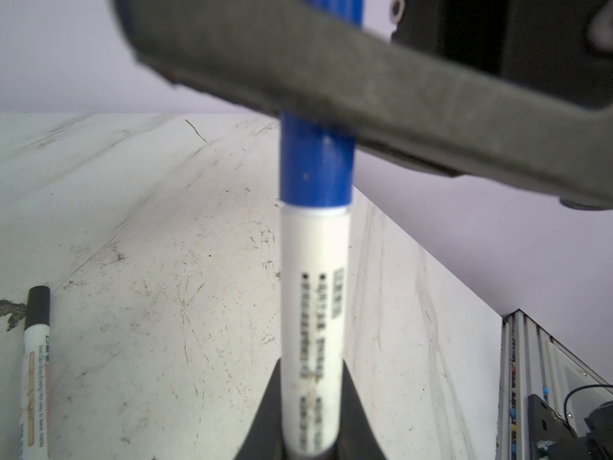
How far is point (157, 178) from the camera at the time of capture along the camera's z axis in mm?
377

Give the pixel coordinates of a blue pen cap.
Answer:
(315, 171)

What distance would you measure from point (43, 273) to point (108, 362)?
103 millimetres

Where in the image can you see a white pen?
(315, 319)

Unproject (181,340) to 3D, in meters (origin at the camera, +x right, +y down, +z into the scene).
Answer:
(-0.120, 0.099, 0.254)

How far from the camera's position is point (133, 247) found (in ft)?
0.971

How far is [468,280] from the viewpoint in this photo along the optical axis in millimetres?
601

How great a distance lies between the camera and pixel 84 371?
0.694 feet

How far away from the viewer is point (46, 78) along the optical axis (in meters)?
0.348

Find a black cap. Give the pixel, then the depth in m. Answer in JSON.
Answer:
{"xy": [39, 306], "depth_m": 0.216}

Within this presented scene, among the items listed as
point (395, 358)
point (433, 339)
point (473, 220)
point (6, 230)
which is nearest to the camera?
point (6, 230)

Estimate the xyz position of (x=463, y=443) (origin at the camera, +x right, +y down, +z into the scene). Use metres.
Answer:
(0.186, 0.236, 0.305)

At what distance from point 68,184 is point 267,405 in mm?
381

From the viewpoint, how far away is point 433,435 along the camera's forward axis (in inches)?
11.69

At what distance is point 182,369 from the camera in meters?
0.239

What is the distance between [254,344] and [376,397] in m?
0.151

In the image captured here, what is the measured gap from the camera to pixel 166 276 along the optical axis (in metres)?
0.289

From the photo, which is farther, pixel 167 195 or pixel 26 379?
pixel 167 195

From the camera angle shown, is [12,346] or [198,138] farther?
[198,138]

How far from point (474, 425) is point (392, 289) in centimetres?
18.8
